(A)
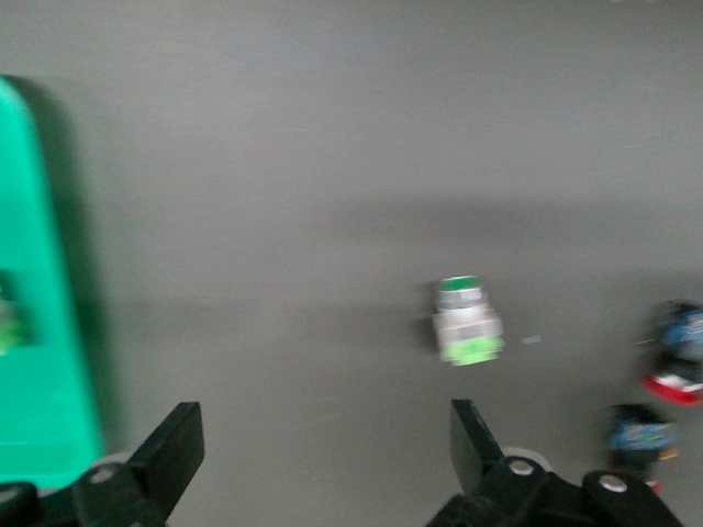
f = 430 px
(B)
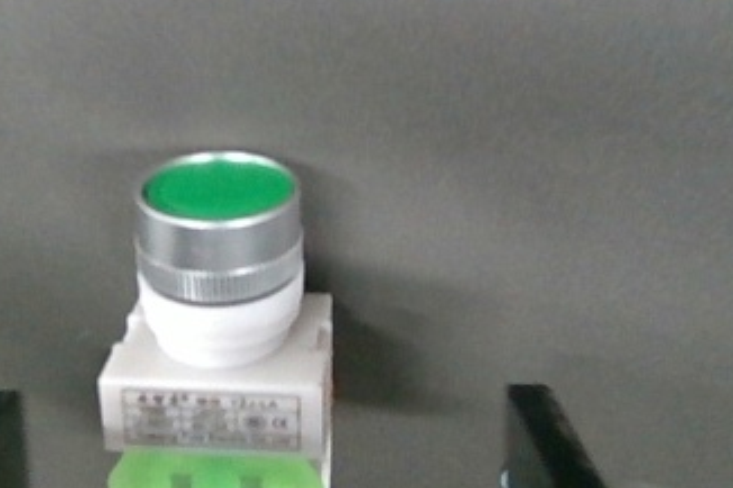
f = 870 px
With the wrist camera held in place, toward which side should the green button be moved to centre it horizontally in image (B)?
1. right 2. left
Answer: 1.
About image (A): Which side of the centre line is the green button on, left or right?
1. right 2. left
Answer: 1.
